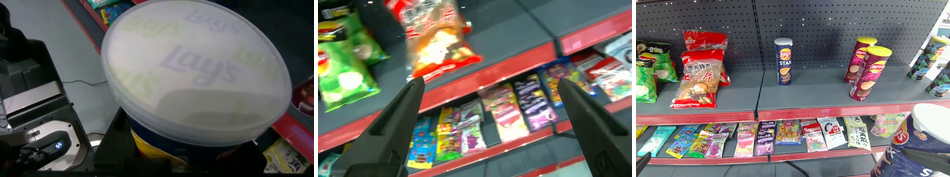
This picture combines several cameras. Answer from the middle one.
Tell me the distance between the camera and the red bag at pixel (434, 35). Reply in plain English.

About 393 mm.

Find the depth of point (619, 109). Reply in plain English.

It's about 653 mm away.

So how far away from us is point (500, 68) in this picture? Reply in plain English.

The depth is 380 mm.

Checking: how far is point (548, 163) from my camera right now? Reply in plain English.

It's 938 mm away.

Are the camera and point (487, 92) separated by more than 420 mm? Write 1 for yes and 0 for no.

1

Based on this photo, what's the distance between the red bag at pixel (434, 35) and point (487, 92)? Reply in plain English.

Around 497 mm.

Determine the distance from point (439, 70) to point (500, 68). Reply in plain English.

That's roughly 140 mm.

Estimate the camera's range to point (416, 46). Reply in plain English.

417 mm or so.

